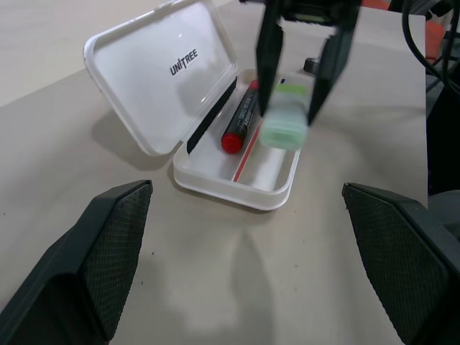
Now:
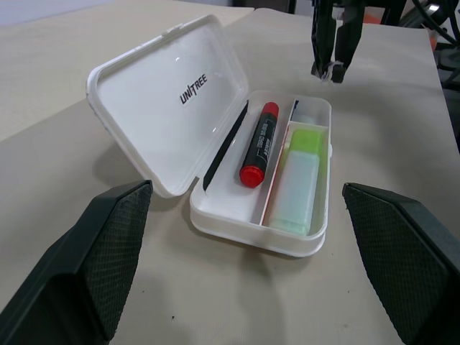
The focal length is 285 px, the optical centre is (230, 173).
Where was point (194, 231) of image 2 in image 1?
[177, 187]
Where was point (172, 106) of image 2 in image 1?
[163, 77]
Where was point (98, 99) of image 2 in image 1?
[94, 65]
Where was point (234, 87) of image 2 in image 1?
[224, 63]
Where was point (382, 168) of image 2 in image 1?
[352, 142]
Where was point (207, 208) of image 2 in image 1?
[189, 168]
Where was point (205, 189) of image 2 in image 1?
[189, 152]
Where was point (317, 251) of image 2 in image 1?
[282, 205]
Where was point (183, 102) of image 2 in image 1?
[173, 74]
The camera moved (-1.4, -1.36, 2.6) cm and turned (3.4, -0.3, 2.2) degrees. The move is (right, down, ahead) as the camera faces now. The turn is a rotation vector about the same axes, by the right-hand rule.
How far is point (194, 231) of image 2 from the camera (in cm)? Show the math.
In image 1: (177, 187)
Lens distortion: small
Corrected for the turn = (177, 187) rotated by (-3.4, 0.3, -2.2) degrees = (179, 206)
Disparity in y = 206 - 231 = -25 px
Pixels from centre = 206 - 173 = 33 px
Depth = (focal length * move down - pixels from centre * move ahead) / disparity = (285 * (-1.36) - 33 * 2.6) / (-25) = (-387.6 - 85.8) / (-25) = -473.4 / (-25) = 18.9 cm
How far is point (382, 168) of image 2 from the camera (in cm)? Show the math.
In image 1: (352, 142)
Lens distortion: small
Corrected for the turn = (352, 142) rotated by (-3.4, 0.3, -2.2) degrees = (352, 154)
Disparity in x = 352 - 382 = -30 px
Pixels from centre = 352 - 230 = 122 px
Depth = (focal length * move right - pixels from centre * move ahead) / disparity = (285 * (-1.4) - 122 * 2.6) / (-30) = (-399 - 317.2) / (-30) = -716.2 / (-30) = 23.9 cm
